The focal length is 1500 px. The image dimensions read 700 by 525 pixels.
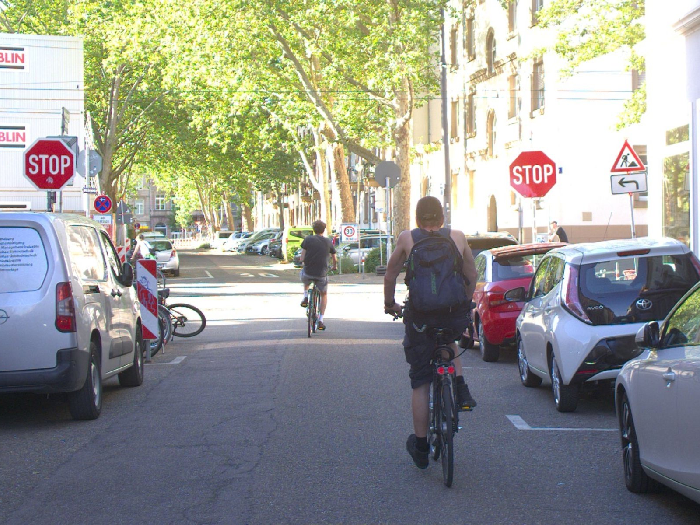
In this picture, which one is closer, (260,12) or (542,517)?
(542,517)

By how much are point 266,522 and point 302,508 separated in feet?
1.78

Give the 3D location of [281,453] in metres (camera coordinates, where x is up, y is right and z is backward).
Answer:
(-1.33, -0.47, -10.45)

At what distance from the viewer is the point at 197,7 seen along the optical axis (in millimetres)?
52915

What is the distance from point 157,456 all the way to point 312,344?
10903mm

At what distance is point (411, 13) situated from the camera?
48770mm

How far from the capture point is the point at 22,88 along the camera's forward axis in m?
53.9

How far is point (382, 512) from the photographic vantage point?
8478mm

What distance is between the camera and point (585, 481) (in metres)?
9.58

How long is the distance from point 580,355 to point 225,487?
472 cm

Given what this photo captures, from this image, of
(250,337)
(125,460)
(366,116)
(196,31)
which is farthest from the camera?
(366,116)

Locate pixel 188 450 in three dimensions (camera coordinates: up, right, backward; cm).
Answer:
(-134, -116, -1074)

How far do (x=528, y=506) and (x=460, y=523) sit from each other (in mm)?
657

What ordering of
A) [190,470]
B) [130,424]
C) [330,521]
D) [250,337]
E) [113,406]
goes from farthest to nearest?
[250,337], [113,406], [130,424], [190,470], [330,521]

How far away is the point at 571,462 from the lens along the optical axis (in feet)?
34.2

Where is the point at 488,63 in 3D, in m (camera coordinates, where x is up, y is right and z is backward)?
(8.11, 5.66, -61.44)

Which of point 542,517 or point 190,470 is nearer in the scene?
point 542,517

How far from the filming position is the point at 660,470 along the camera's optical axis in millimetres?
8547

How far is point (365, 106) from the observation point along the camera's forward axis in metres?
62.5

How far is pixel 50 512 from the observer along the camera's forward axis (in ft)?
27.9

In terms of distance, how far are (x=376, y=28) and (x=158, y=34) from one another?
28.1ft

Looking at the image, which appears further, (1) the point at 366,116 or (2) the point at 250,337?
(1) the point at 366,116

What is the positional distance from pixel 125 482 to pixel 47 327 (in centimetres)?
317
